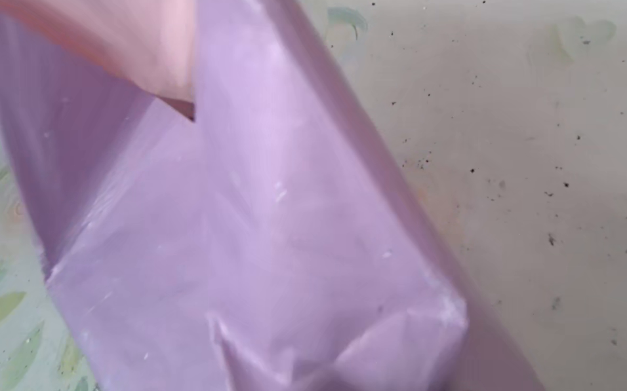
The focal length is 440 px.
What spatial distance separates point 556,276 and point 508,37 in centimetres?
15.9

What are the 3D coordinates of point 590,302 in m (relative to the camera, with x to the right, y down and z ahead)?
(0.132, 0.047, 0.198)

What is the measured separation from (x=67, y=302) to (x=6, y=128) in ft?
0.19

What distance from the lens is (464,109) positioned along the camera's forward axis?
10.90 inches

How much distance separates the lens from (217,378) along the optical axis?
0.383 ft

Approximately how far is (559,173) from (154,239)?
206mm

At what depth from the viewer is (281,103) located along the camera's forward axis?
3.30 inches

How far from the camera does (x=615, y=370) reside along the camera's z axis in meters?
0.18

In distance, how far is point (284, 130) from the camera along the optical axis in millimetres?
86

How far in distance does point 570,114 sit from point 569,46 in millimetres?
51

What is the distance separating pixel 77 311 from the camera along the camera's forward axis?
15.6 cm

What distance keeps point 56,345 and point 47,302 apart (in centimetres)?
4.2

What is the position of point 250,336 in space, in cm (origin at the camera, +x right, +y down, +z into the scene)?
(-1.4, 3.0, 10.7)

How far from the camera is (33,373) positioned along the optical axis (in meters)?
0.36

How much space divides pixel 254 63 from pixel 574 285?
0.19 meters

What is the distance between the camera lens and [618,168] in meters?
0.22

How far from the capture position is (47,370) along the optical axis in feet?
1.15

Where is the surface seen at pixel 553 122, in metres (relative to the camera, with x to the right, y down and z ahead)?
(0.142, -0.040, 0.244)
